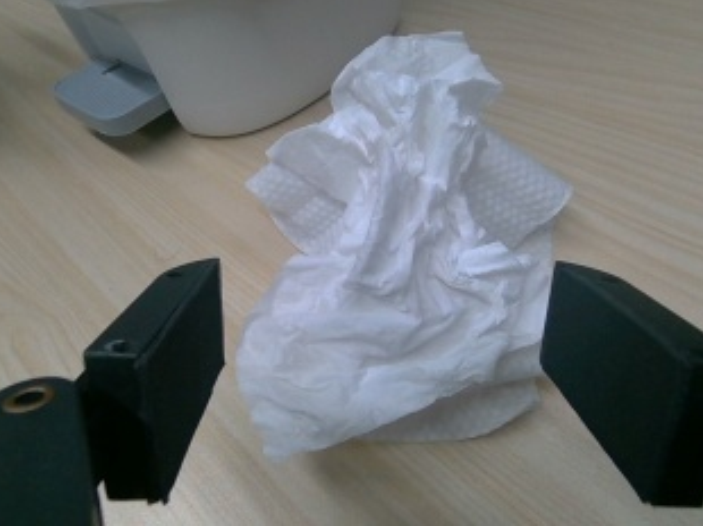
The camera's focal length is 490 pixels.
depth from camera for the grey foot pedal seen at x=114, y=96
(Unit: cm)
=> roughly 25.2 cm
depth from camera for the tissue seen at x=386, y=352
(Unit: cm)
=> roughly 14.3 cm
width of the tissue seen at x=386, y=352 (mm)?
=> roughly 103 mm
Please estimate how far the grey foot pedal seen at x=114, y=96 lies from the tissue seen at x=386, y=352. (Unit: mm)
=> roughly 200 mm
